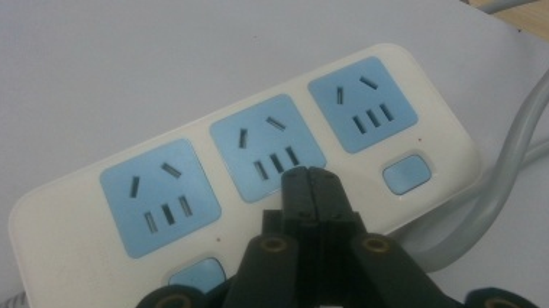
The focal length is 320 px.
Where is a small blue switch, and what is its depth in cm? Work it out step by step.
Pixel: (407, 174)
Edge pixels: (399, 161), (413, 186)
Size in the image = sqrt((413 - 399)^2 + (186 - 161)^2) = 29 px
Real size ≈ 1.1 cm
Depth = focal length * real size / size in the image = 320 * 1.1 / 29 = 12.1 cm
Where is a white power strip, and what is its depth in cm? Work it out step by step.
Pixel: (248, 174)
Edge pixels: (24, 288), (449, 110)
Size in the image = sqrt((449 - 24)^2 + (288 - 110)^2) = 461 px
Real size ≈ 16.3 cm
Depth = focal length * real size / size in the image = 320 * 16.3 / 461 = 11.3 cm
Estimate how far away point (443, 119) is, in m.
0.124
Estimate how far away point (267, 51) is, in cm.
16.5
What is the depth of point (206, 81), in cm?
15.8
